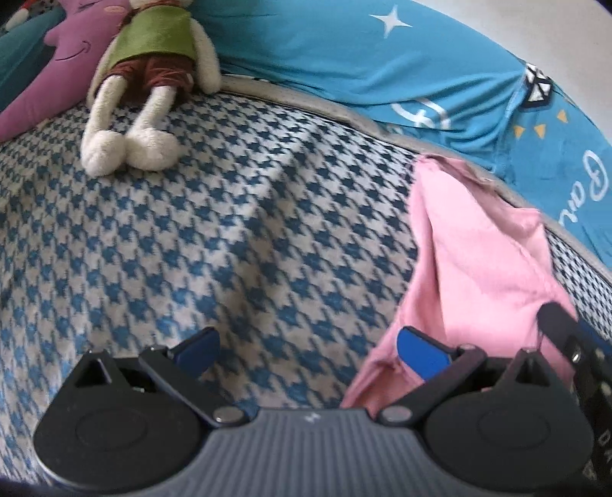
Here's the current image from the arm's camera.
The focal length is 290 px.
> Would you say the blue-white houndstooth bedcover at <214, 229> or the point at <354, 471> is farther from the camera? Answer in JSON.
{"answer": "blue-white houndstooth bedcover at <214, 229>"}
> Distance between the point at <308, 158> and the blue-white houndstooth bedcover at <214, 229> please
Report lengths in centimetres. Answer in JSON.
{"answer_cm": 11.0}
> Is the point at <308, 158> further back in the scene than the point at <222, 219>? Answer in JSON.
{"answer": true}
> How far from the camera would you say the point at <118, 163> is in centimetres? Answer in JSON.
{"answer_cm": 19.2}
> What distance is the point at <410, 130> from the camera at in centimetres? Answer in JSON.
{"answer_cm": 31.0}
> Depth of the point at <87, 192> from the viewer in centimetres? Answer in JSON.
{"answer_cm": 19.2}
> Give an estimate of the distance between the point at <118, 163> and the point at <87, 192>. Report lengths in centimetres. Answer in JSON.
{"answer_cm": 4.1}
